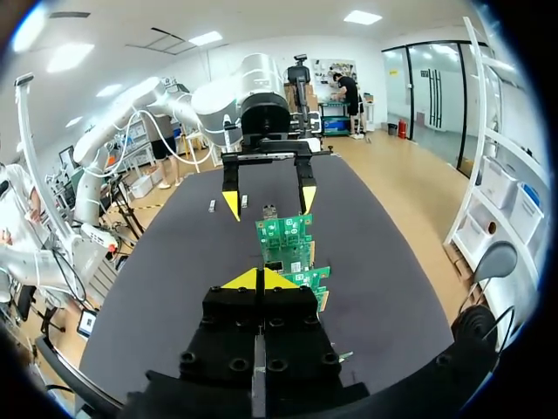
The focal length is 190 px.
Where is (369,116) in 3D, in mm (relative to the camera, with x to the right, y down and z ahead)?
(2458, -2110, 3599)

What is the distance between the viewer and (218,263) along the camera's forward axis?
349mm

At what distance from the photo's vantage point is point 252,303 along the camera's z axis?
7.3 centimetres

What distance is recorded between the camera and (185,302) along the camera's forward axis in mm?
273

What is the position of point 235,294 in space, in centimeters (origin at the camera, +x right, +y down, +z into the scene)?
(-1.5, 4.3, 8.0)

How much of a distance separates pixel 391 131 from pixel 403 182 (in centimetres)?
243.3

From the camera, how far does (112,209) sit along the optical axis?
2441mm

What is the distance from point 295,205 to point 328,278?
230mm

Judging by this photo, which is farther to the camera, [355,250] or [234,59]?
[234,59]

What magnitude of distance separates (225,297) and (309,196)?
0.622 feet

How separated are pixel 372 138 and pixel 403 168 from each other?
4.892ft

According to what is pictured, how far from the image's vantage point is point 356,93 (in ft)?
10.028

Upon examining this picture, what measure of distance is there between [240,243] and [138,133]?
5227 mm

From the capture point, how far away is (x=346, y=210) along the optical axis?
1.375 feet

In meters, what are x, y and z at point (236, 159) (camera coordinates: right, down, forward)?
(-0.045, -0.065, 0.262)

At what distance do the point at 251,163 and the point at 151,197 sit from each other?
2899 millimetres

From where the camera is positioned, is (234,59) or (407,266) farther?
(234,59)

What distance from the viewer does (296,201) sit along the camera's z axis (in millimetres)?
490

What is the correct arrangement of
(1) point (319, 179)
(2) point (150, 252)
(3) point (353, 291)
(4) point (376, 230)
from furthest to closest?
1. (1) point (319, 179)
2. (2) point (150, 252)
3. (4) point (376, 230)
4. (3) point (353, 291)

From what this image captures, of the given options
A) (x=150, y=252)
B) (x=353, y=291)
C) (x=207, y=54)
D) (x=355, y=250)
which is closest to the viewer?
(x=353, y=291)

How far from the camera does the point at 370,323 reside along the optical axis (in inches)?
7.67

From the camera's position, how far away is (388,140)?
3.020 meters

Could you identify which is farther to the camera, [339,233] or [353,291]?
[339,233]
